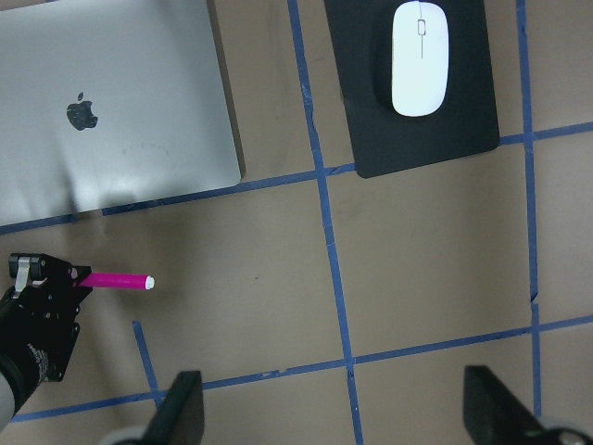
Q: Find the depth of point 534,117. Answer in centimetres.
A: 48.3 centimetres
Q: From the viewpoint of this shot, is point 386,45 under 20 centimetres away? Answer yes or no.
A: No
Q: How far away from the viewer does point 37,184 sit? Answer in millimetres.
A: 470 millimetres
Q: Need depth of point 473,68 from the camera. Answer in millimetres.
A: 468 millimetres
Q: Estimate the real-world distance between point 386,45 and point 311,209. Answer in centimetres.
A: 19.4 centimetres
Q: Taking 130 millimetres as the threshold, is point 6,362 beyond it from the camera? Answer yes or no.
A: Yes
